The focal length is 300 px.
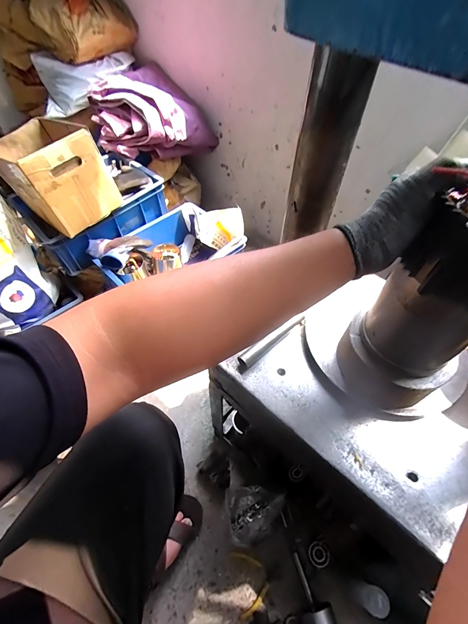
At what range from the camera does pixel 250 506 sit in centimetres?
73.5

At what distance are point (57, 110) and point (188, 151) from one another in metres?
0.54

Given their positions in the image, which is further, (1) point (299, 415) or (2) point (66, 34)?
(2) point (66, 34)

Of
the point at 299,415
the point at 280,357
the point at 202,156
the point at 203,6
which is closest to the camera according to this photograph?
the point at 299,415

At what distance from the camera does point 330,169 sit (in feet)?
1.18

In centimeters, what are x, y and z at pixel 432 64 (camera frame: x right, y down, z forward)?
(13.0, -16.2, 19.8)

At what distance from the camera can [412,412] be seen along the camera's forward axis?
0.45 metres

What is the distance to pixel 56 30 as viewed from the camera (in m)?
1.11

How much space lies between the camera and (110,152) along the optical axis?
3.593 ft

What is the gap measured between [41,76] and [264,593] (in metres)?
1.84

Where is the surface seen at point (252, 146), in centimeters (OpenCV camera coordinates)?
(7.3, -64.2, 116.9)

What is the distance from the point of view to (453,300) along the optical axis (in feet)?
0.98

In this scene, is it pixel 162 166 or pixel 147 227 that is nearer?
pixel 147 227

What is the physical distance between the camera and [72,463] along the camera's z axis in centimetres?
42.3

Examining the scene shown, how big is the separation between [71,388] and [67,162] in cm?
72.5

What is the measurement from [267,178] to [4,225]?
92.1cm

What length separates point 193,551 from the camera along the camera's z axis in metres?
0.72

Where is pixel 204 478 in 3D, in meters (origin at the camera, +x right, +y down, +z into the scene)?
(-0.077, 0.437, 0.792)

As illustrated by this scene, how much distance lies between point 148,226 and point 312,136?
0.78 meters

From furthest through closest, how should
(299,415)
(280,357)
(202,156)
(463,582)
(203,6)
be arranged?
1. (202,156)
2. (203,6)
3. (280,357)
4. (299,415)
5. (463,582)

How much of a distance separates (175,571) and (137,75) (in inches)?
63.68

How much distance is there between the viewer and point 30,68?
125.1cm

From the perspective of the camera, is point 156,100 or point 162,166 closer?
point 156,100
